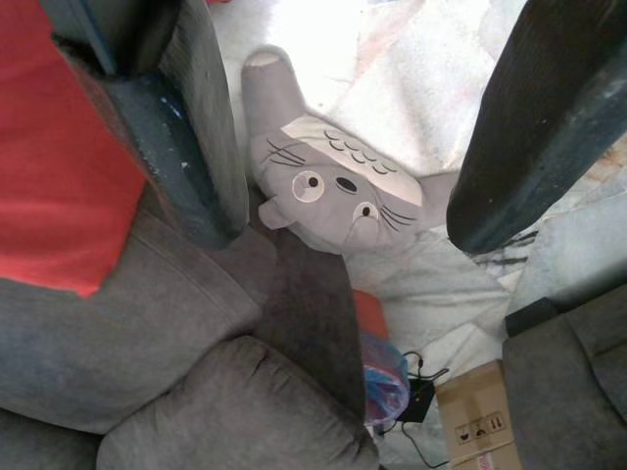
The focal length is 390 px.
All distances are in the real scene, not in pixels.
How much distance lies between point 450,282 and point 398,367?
10.95 inches

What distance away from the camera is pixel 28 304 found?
48.3 centimetres

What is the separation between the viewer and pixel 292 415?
471 mm

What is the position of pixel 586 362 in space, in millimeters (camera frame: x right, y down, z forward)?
(589, 267, 835)

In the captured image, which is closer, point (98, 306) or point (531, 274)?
point (98, 306)

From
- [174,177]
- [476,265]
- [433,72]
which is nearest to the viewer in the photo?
[174,177]

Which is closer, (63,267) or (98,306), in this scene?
(63,267)

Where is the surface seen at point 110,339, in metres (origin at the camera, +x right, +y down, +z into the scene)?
(-0.281, 0.134, 0.522)

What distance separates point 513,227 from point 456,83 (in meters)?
0.719

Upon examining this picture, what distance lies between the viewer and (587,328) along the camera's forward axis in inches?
34.18

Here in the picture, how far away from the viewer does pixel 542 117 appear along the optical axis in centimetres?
6.3

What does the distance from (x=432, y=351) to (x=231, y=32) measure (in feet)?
3.311

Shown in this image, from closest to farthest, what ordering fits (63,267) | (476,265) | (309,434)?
(63,267), (309,434), (476,265)

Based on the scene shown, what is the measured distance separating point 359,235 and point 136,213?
1.306 ft

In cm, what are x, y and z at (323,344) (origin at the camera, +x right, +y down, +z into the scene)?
(1.1, 16.7, 62.1)

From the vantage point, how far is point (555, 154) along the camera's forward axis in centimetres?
6.3

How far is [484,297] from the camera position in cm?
103.1

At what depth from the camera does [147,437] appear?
60.0 cm

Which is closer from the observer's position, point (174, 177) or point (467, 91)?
point (174, 177)

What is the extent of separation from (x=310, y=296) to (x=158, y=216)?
28.1 centimetres

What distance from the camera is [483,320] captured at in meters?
1.088

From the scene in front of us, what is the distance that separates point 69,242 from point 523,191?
41.4 cm

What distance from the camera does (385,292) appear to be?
1046 millimetres
